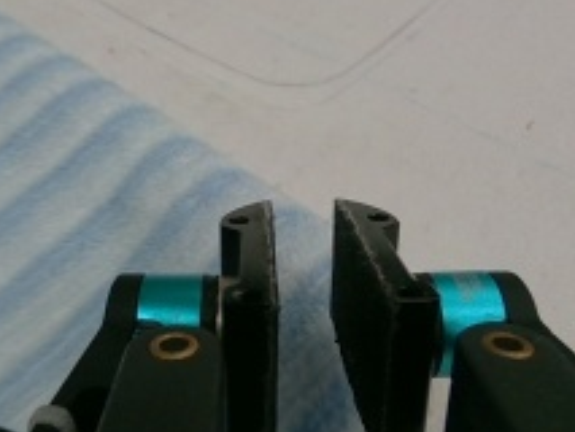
Input: As seen in the photo, which lies farther from the camera: pixel [300, 136] or pixel [465, 9]?
Output: pixel [465, 9]
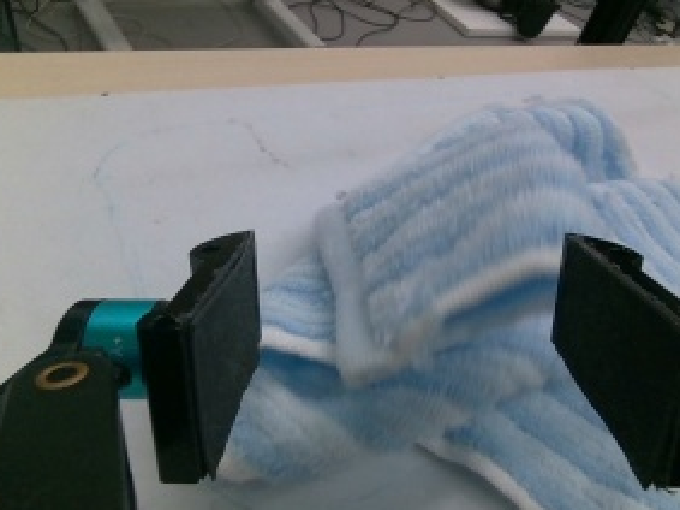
Input: As seen in the photo, which lies farther from the camera: pixel [337, 169] or pixel [661, 309]?
Output: pixel [337, 169]
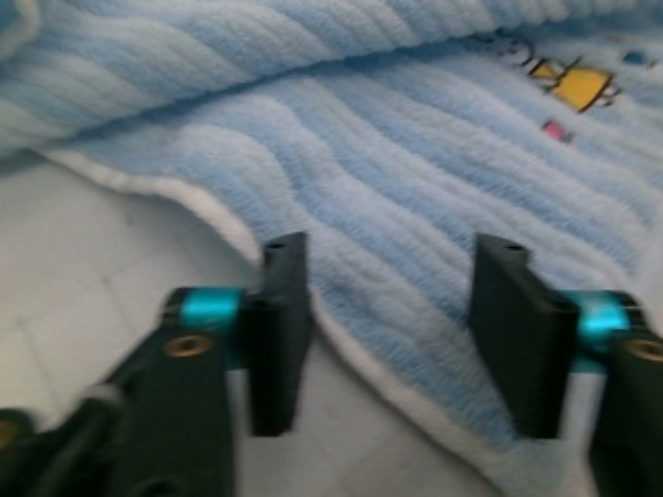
Input: As seen in the photo, which lies farther from the camera: pixel [599, 135] or pixel [347, 226]?
Output: pixel [599, 135]
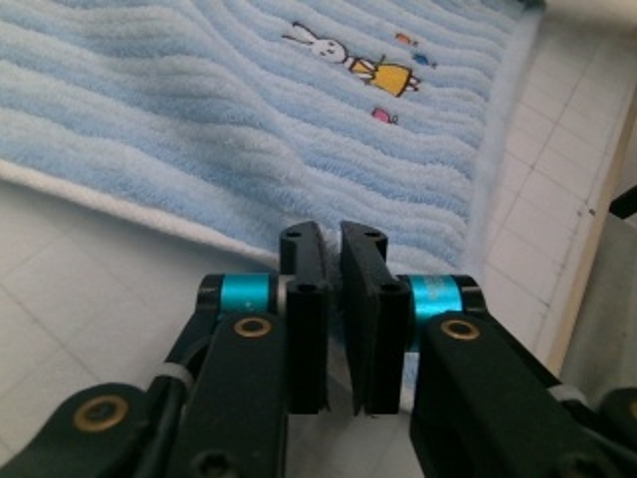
Input: As seen in the photo, which lies farther from the camera: pixel [120, 325] or pixel [182, 120]?
Output: pixel [182, 120]
